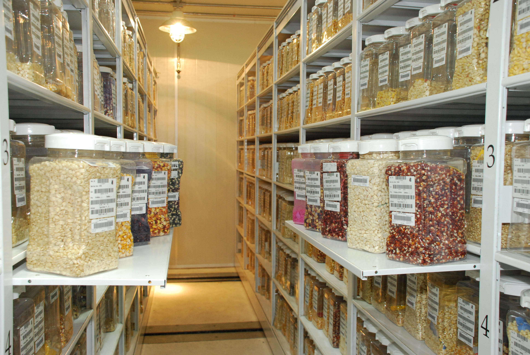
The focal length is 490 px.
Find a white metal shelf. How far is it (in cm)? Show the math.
Location: (374, 260)
Endpoints: (285, 224), (479, 268)
Apparent size = sqrt((479 - 285)^2 + (268 - 224)^2) = 199 px
Physical size ≈ 37.8 cm
Distance from the camera = focal length * physical size / apparent size = 490 * 37.8 / 199 = 93.1 cm
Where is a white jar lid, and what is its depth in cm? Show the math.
Location: (76, 141)
Endpoints: (44, 140), (109, 143)
Apparent size = sqrt((109 - 44)^2 + (143 - 140)^2) = 65 px
Physical size ≈ 12.1 cm
Distance from the camera = focal length * physical size / apparent size = 490 * 12.1 / 65 = 91.2 cm
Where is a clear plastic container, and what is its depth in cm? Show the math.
Location: (72, 208)
Endpoints: (71, 276), (76, 134)
Apparent size = sqrt((76 - 71)^2 + (276 - 134)^2) = 142 px
Physical size ≈ 26.0 cm
Distance from the camera = focal length * physical size / apparent size = 490 * 26.0 / 142 = 89.7 cm
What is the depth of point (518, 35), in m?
0.828
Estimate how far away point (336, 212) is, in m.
1.116
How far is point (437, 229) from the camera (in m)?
0.916
